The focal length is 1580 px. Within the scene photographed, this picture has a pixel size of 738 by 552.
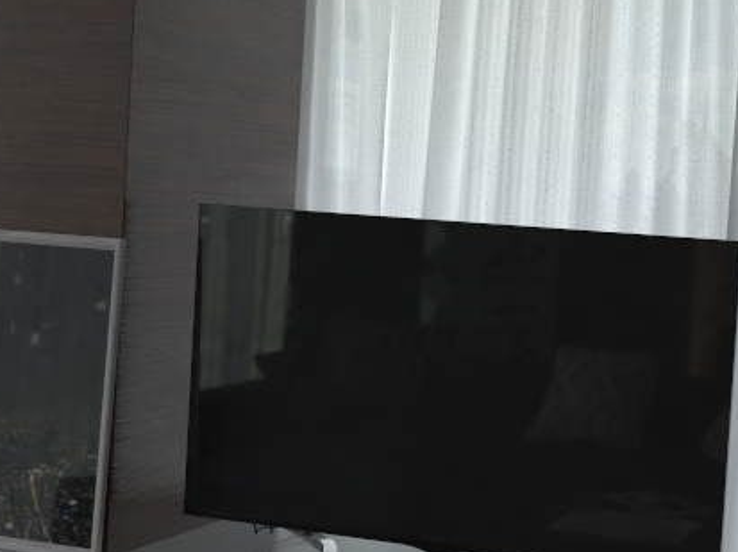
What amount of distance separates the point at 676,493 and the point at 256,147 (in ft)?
4.77

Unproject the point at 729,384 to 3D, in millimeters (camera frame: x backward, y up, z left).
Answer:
(-3111, -219, -723)

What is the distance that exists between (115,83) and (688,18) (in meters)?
1.81

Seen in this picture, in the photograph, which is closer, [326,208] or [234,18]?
[234,18]

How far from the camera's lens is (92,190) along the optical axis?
3.54 metres

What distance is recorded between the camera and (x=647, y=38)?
454 cm

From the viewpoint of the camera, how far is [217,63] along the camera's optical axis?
381 centimetres

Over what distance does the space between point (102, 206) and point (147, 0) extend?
1.50ft

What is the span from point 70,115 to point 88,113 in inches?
1.8

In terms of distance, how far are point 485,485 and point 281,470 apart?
479mm

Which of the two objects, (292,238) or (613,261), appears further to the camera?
(292,238)

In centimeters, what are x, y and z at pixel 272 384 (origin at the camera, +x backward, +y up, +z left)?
(-354, -24, 21)

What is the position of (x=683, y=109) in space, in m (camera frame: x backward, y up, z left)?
(-4.52, 0.48, -0.91)

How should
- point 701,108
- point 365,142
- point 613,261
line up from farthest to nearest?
point 365,142
point 701,108
point 613,261

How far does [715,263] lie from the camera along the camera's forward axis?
3115mm

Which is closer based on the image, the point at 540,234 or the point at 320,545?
the point at 540,234

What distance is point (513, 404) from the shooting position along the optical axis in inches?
130

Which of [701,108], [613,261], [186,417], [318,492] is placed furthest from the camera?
[701,108]

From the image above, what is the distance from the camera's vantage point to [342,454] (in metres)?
3.47

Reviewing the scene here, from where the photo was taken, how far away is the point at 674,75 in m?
4.48

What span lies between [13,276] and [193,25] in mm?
694

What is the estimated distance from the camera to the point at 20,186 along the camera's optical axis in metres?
3.61

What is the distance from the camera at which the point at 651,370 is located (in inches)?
125
